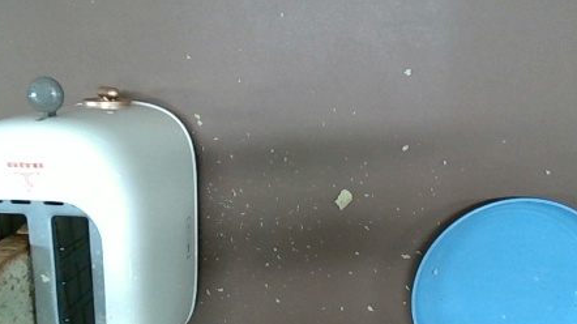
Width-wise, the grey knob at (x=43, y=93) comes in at 1 inch.
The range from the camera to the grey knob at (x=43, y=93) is 13 inches.
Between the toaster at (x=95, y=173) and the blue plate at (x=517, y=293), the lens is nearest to the toaster.
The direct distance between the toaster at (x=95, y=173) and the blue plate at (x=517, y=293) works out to 16 inches.
